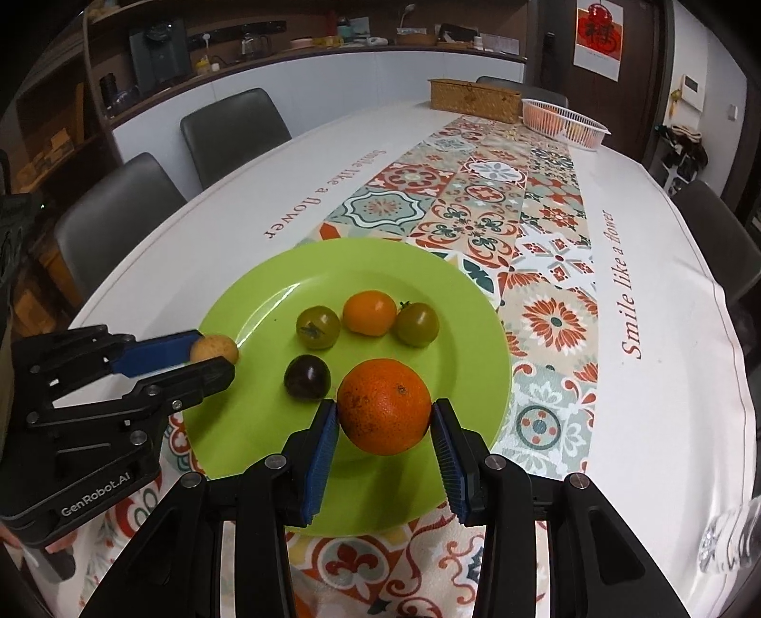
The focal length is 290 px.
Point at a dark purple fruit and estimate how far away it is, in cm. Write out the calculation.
Location: (307, 374)
Endpoints: (307, 354), (307, 400)
Size in the image = 400 - 354 = 46 px
True size ~ 2.7 cm
Depth = focal length * true size / size in the image = 290 * 2.7 / 46 = 17.0 cm
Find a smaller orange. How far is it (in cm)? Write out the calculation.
Location: (368, 312)
Endpoints: (343, 305), (395, 318)
Size in the image = sqrt((395 - 343)**2 + (318 - 305)**2) = 54 px
True size ~ 3.4 cm
Depth = focal length * true size / size in the image = 290 * 3.4 / 54 = 18.3 cm
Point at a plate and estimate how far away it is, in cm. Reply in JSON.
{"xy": [244, 423], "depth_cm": 16.1}
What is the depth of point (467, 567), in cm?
11.3
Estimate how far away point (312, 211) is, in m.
0.317
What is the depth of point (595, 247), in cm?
26.6
